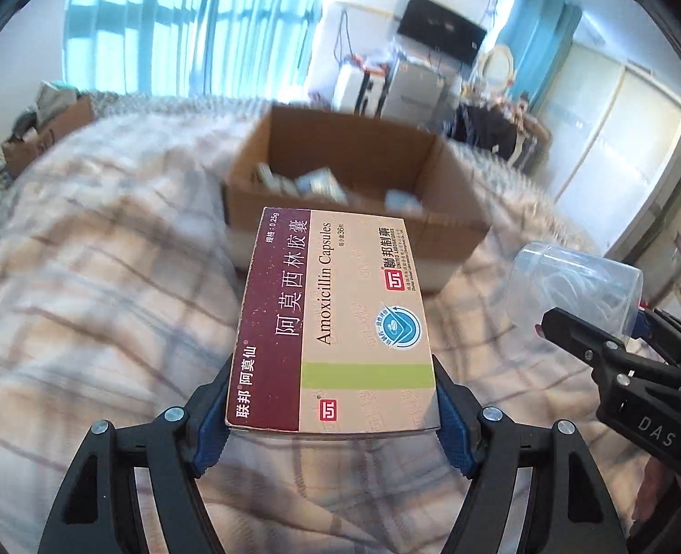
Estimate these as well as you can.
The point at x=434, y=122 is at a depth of 192.9 centimeters.
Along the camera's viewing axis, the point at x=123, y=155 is 27.7 centimeters out.
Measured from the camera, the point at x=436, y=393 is 9.0 centimeters away.
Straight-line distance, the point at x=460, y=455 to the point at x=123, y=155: 46.0 centimeters.
